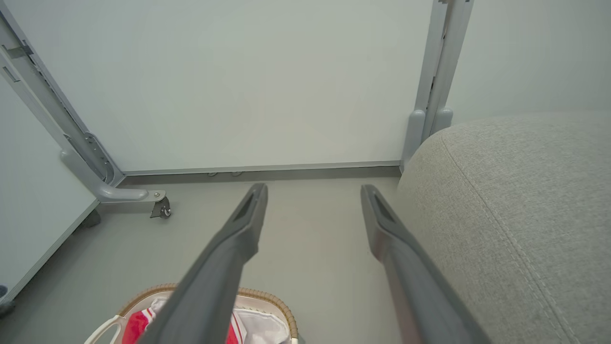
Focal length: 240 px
**From where this photo was taken, how far away is pixel (200, 51)?
A: 152 mm
B: 292 mm
C: 559 mm**
C

**Find the depth of pixel (161, 233).
A: 713 mm
B: 415 mm**
A

**As seen in the photo, which lies farther from the camera: pixel (215, 34) or pixel (434, 167)?
A: pixel (215, 34)
B: pixel (434, 167)**
A

**From where the camera is, is pixel (274, 33) the more distant one compared to pixel (215, 199)?
A: Yes
B: No**
B

**How far would I have to move to get from pixel (274, 33) to pixel (434, 167) in a straight line?
A: 996 mm
B: 454 mm**
B

**Range to pixel (506, 38)?
A: 1047 mm
B: 109 mm
C: 492 mm
D: 231 mm**
C

